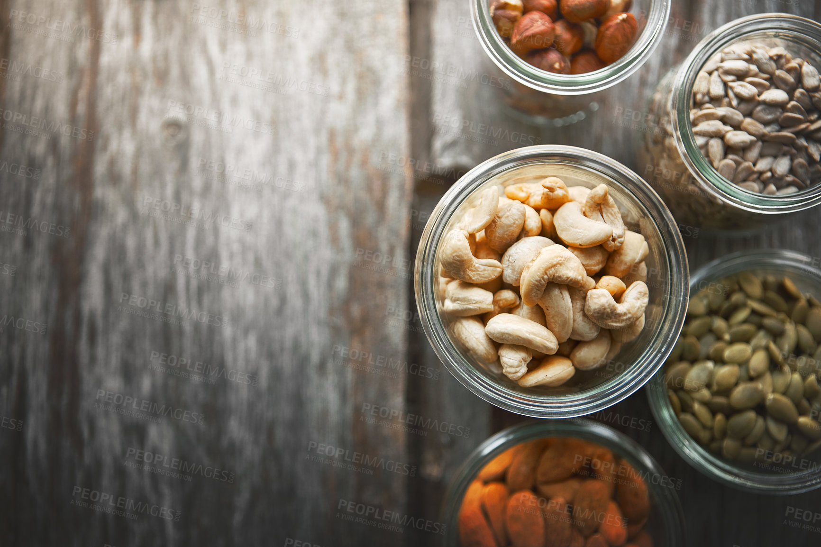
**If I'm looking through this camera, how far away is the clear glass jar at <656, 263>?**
0.232 m

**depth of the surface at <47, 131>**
0.303 m

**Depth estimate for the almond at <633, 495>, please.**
0.259 m

